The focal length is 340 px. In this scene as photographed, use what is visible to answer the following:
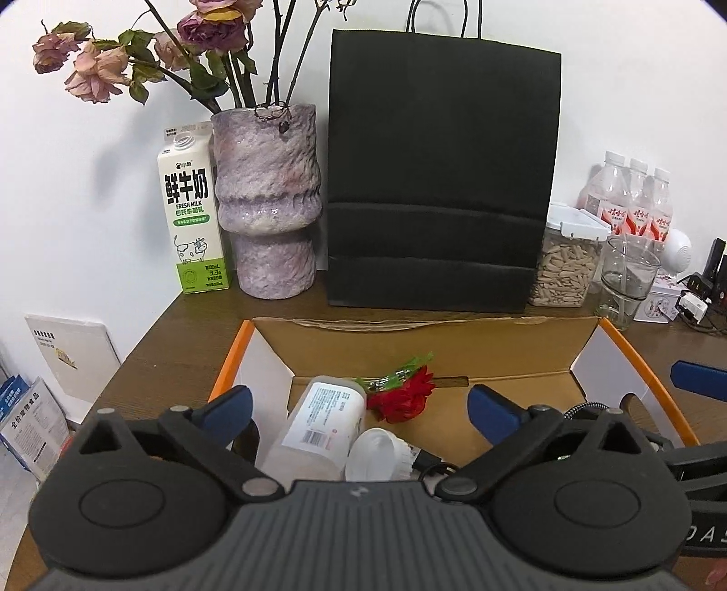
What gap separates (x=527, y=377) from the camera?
30.4 cm

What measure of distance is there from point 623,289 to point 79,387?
136.1cm

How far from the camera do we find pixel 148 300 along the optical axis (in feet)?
1.94

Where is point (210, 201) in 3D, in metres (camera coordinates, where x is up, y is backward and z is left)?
(0.132, -0.392, 0.193)

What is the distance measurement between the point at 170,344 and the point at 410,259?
30.0 centimetres

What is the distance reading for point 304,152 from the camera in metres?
0.35

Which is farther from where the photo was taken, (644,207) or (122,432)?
(644,207)

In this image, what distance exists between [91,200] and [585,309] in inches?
34.55

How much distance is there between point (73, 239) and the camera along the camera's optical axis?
52.6 centimetres

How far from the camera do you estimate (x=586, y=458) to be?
59mm

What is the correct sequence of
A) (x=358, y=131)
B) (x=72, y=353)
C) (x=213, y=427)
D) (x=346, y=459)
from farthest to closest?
1. (x=72, y=353)
2. (x=358, y=131)
3. (x=346, y=459)
4. (x=213, y=427)

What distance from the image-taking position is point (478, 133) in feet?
1.03

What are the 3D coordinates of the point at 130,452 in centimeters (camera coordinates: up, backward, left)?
(-3.5, -6.1, 5.5)

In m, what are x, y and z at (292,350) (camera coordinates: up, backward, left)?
(-0.039, -0.285, 0.058)

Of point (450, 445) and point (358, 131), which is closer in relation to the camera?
point (450, 445)

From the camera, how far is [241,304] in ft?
1.41

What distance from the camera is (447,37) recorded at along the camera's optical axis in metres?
0.27

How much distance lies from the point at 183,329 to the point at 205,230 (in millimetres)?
133

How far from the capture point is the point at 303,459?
168 millimetres

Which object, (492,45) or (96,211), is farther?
(96,211)

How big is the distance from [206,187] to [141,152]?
0.686 ft

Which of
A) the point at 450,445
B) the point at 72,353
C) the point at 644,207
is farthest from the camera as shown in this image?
the point at 72,353

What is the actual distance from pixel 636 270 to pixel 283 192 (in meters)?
0.50
